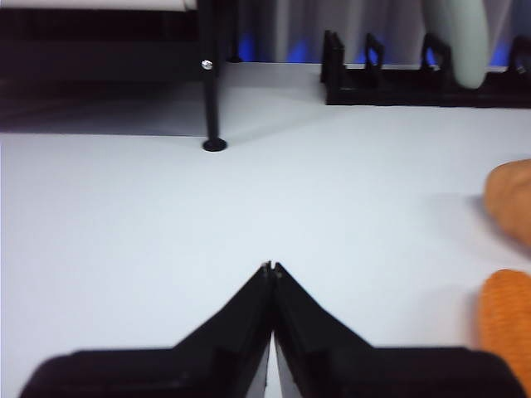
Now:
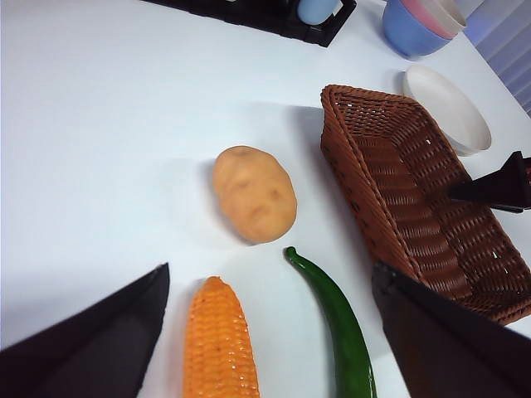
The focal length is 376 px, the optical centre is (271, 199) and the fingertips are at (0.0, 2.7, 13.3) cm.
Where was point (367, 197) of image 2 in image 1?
out of view
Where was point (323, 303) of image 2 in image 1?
out of view
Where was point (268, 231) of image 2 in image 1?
out of view
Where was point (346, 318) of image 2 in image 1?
out of view
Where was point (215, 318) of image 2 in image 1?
[517, 288]
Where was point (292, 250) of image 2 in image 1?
out of view
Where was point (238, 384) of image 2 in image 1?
out of view
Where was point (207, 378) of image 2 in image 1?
[519, 336]
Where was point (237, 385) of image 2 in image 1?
out of view
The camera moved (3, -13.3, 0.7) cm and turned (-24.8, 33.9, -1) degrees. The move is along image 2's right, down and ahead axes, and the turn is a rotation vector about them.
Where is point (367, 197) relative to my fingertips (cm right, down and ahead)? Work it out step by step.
Same point in image 1: out of view, so can't triangulate
Depth ≈ 36.6 cm
Right of the camera = (x − centre x) × depth / focal length = (367 − 271) × 36.6 / 376 = 9.3 cm
Down from the camera = (y − centre y) × depth / focal length = (197 − 199) × 36.6 / 376 = -0.2 cm
Offset = (right, down, depth) − fingertips = (9.3, -0.2, 36.6) − (0.0, 2.7, 13.3) = (9.3, -2.9, 23.3) cm
Between the fingers? no
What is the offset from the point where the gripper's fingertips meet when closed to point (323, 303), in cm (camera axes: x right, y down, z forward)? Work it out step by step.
Same point in image 1: out of view, so can't triangulate
Depth ≈ 32.8 cm
Right of the camera = (x − centre x) × depth / focal length = (323 − 271) × 32.8 / 376 = 4.5 cm
Down from the camera = (y − centre y) × depth / focal length = (303 − 199) × 32.8 / 376 = 9.1 cm
Offset = (right, down, depth) − fingertips = (4.5, 9.1, 32.8) − (0.0, 2.7, 13.3) = (4.5, 6.4, 19.5) cm
Between the fingers? no
